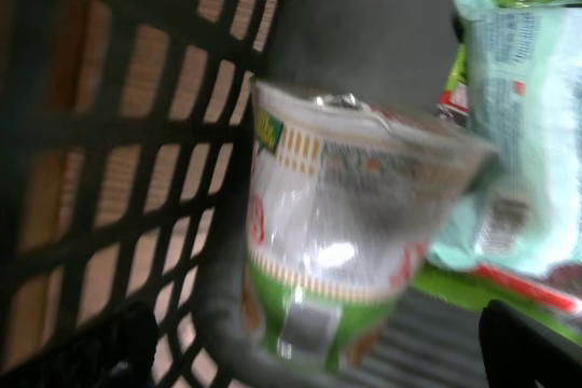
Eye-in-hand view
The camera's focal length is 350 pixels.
Lining up with the basket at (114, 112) — what's the left/right and up/down move for the gripper?
[A] left: 0.055 m and up: 0.051 m
[B] right: 0.055 m and down: 0.051 m
[C] right: 0.055 m and up: 0.051 m
[D] left: 0.055 m and down: 0.051 m
A
How far forward along the approach axis does the basket sit relative to the gripper's fingertips?
0.024 m
How far left or right of the fingertips is the packet at (365, 168)?
Right: 0.014 m
Which one, up or down in the camera frame, makes the tool point straight at the packet at (365, 168)?
[A] up
[B] down
A
what is distance of the packet at (365, 168) to the camera
[A] 0.103 m
[B] 0.181 m
[C] 0.058 m
A
